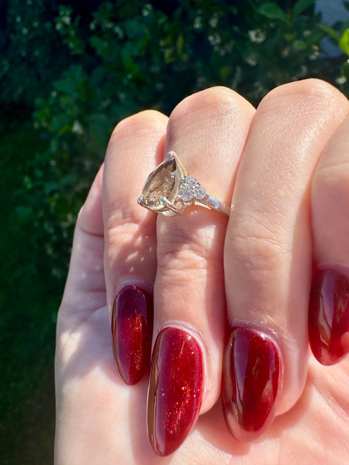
Prompt: What's the z-distance of pixel 285,141 from the camera in metres? Tell me briefly.
Response: Pixel 285,141 appears at a camera distance of 0.103 metres.

Prompt: What's the length of the vector from the pear shaped gemstone at 162,183 to the ring at 176,190 in metres? Tell me briefly.
Response: Straight-line distance, the pear shaped gemstone at 162,183 to the ring at 176,190: 0.005 metres.

Prompt: Depth to the ring at 176,190, please. Answer in metres. Tell me briefly.
Response: Seen from the camera, the ring at 176,190 lies at a depth of 0.105 metres.

Prompt: what is distance of the pear shaped gemstone to the camera
Answer in metres. Tell me briefly.
Response: Looking through the camera, the pear shaped gemstone is about 0.109 metres away.

